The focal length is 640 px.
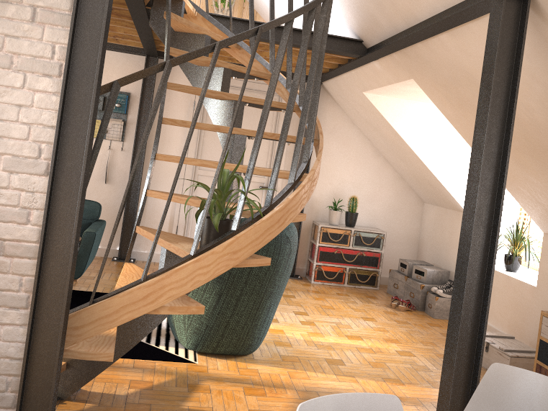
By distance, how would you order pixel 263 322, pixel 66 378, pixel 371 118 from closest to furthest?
pixel 66 378 < pixel 263 322 < pixel 371 118

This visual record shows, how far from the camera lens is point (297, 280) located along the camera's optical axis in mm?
7600

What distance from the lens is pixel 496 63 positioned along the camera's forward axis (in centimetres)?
293

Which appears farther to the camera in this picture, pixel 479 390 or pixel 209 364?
pixel 209 364

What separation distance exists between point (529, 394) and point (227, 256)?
1.59 m

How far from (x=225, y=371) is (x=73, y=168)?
1.99 metres

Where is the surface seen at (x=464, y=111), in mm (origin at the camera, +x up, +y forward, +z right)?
(704, 4712, 1441)

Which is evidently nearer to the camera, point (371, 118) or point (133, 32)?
point (133, 32)

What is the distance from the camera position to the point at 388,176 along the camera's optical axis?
26.0 feet

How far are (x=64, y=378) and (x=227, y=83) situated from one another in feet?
6.98

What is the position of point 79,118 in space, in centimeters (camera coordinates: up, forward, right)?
(37, 274, -82)

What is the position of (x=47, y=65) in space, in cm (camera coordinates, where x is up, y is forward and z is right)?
(60, 274, -96)

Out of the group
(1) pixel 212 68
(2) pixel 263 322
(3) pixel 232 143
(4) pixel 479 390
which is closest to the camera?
(4) pixel 479 390

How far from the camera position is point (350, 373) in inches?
178

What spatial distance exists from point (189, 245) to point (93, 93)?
1110 millimetres

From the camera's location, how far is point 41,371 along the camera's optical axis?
2.82 m

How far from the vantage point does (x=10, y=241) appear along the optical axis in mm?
2790

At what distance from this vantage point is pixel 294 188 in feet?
25.1

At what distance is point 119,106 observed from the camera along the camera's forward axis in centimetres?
732

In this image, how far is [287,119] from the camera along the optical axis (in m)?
3.45

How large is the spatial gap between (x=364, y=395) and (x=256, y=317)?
2.86 metres

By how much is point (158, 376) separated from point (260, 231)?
4.31 feet

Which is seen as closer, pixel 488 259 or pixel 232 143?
pixel 488 259
